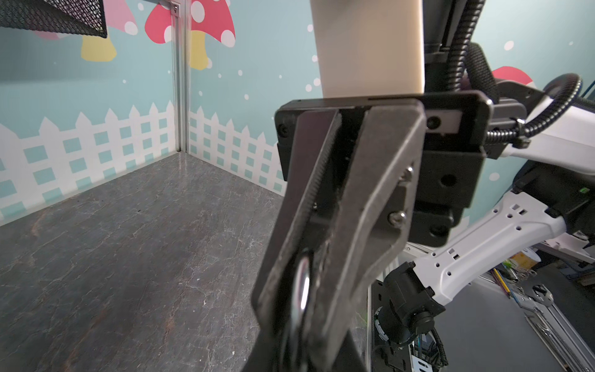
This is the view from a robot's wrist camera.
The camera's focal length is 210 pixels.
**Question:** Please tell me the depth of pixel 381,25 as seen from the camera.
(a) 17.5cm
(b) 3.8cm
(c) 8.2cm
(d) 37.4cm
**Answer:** c

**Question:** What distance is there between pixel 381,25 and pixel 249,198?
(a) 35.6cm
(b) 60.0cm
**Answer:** b

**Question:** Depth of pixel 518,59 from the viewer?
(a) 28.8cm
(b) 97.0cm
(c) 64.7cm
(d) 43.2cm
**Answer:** d

